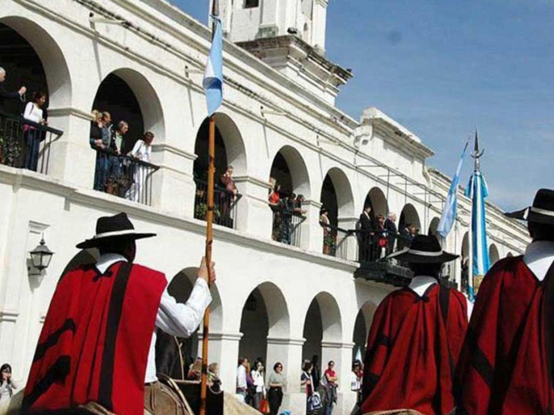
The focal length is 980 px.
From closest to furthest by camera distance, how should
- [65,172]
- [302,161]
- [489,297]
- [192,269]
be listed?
[489,297]
[65,172]
[192,269]
[302,161]

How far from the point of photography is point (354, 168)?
26.7 meters

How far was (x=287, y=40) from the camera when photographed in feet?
94.7

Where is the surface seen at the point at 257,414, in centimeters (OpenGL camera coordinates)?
(-13, -137, -652)

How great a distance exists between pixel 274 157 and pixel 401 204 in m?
6.86

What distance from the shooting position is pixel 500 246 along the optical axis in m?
41.4

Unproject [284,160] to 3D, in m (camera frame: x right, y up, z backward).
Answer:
(0.19, 1.23, -25.53)

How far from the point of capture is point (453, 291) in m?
6.92

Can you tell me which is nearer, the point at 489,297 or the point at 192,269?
the point at 489,297

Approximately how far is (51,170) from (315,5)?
17.2 meters

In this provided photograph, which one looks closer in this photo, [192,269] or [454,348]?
[454,348]

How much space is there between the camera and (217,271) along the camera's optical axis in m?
20.3

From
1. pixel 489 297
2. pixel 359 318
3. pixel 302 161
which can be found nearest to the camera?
pixel 489 297

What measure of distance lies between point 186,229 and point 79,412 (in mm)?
14429

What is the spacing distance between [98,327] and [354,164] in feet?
71.7

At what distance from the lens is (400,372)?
662 centimetres

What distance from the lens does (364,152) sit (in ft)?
90.8

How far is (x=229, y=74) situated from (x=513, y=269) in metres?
16.9

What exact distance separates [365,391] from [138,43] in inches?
505

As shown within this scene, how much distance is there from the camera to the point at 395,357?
6700 millimetres

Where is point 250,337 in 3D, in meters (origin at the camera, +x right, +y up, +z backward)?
(-0.74, -3.58, -27.07)

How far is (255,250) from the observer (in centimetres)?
2177

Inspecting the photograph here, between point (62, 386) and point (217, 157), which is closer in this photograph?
point (62, 386)
